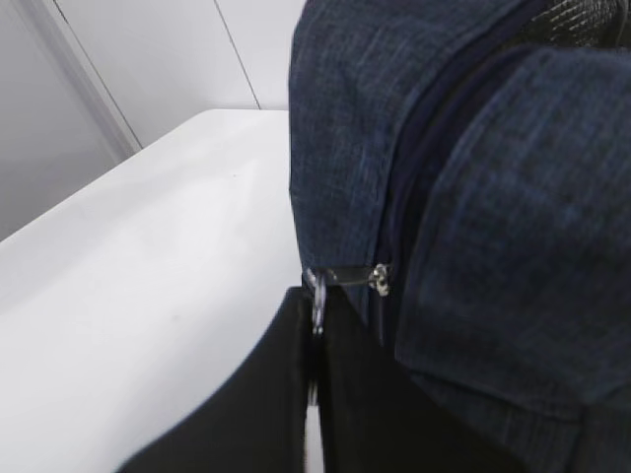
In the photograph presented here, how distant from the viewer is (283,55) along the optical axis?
1.923ft

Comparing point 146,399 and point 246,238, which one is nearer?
point 146,399

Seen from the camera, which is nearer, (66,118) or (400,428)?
(400,428)

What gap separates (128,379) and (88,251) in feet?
0.852

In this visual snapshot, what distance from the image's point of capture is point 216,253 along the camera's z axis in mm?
450

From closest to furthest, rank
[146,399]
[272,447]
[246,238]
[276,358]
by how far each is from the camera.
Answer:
[272,447]
[276,358]
[146,399]
[246,238]

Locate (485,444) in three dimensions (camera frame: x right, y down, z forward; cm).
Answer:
(2.1, 2.8, 6.1)

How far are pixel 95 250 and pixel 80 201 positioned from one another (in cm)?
20.5

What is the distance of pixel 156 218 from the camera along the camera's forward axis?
57.0cm

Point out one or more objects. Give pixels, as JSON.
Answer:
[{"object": "zipper", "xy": [351, 275]}]

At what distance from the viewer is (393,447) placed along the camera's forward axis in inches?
2.35

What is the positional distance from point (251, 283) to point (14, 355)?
0.231 m

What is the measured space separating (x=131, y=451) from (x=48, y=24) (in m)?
0.940

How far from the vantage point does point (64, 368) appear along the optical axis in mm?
390

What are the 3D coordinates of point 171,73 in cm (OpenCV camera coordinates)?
(-24.0, -23.9, 79.7)

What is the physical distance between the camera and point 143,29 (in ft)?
2.513

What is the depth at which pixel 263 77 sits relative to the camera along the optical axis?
0.639m

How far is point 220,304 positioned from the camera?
385 mm
